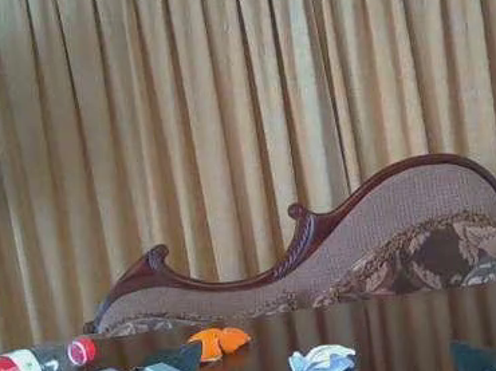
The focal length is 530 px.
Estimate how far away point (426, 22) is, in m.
2.526
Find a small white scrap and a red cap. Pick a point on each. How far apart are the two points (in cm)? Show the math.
Small white scrap: at (325, 363), depth ≈ 51.5 cm
Red cap: at (81, 350), depth ≈ 64.0 cm
Offset in the image plane ≈ 29.4 cm
Depth offset = 64.0 − 51.5 = 12.5 cm
Straight-line distance = √(offset in the image plane² + depth offset²) = √(29.4² + 12.5²) = 31.9 cm
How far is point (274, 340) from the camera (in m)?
0.685
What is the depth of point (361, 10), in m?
2.538
